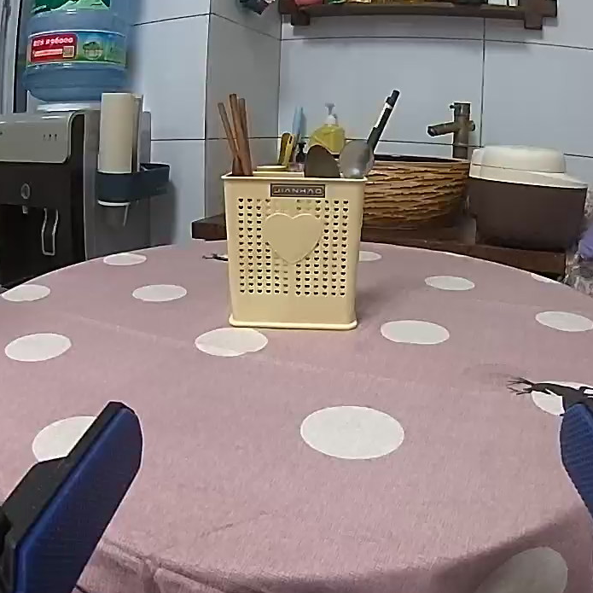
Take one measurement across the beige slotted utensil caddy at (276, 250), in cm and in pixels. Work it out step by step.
Physical size ≈ 12.9 cm
Endpoints: (228, 249), (357, 254)
Apparent size = sqrt((357 - 228)^2 + (254 - 249)^2) = 129 px
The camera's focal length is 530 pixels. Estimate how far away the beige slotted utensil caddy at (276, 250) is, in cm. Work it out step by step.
Depth = focal length * physical size / apparent size = 530 * 12.9 / 129 = 53.0 cm
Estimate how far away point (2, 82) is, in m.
1.075
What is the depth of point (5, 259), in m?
1.067
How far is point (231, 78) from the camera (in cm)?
122.7
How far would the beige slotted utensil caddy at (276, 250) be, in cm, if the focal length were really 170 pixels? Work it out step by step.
Depth = focal length * physical size / apparent size = 170 * 12.9 / 129 = 17.0 cm
